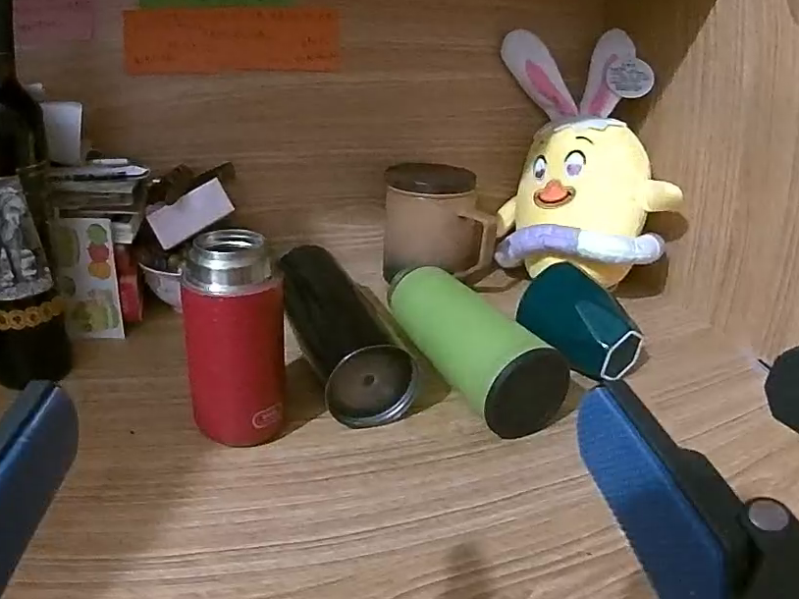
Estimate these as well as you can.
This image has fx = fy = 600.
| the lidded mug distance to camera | 55.0 cm. |
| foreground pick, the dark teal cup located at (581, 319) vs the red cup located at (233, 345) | The red cup. |
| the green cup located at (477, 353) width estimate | 6.0 cm. |
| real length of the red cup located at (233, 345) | 13.4 cm. |
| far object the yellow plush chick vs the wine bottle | The yellow plush chick. |
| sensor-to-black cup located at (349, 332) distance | 38.6 cm. |
